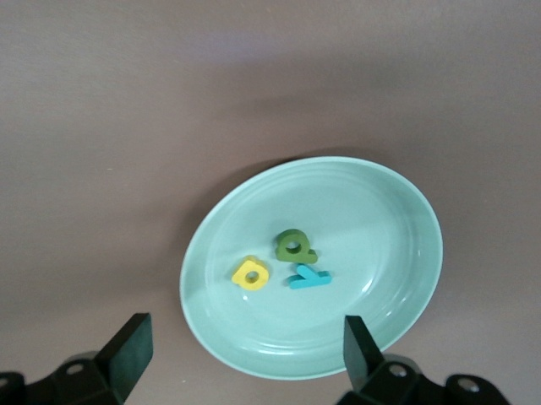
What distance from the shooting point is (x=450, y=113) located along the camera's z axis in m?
0.232

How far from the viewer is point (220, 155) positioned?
0.719ft

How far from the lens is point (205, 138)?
0.214 metres

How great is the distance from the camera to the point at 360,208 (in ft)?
0.801

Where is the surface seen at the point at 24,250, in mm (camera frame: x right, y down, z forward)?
(-173, 32, 225)

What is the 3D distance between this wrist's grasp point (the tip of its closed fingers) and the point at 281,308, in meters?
0.116

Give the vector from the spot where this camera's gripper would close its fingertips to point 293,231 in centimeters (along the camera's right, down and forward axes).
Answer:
(2.6, -3.9, 7.9)

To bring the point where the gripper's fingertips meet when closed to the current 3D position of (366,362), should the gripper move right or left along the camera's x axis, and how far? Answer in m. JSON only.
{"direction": "right", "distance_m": 0.044}

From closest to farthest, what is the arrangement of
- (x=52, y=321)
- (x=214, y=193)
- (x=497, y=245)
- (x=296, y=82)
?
(x=296, y=82)
(x=214, y=193)
(x=52, y=321)
(x=497, y=245)

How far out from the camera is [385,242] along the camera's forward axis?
261 mm

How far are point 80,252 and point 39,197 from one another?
0.047 metres

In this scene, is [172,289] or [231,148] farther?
[172,289]

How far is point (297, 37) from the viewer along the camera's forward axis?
0.198 metres

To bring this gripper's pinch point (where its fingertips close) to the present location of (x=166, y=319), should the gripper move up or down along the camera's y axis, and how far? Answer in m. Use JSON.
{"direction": "down", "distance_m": 0.035}

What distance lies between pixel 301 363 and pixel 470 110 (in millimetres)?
245

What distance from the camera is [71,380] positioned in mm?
100

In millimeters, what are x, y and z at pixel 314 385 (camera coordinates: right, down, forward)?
(42, 183, 328)

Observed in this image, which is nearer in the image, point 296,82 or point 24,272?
point 296,82

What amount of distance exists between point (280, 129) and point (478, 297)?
0.837ft

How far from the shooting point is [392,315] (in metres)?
0.281

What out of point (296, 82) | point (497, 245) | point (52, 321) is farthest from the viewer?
point (497, 245)

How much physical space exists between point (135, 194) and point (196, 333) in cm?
11.1

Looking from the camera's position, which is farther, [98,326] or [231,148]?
[98,326]

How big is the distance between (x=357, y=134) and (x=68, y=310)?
255mm

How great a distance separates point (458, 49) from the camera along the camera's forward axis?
0.705 feet

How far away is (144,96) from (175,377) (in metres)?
0.244

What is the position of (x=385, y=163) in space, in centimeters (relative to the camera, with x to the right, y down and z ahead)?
(8.3, -3.0, 24.0)
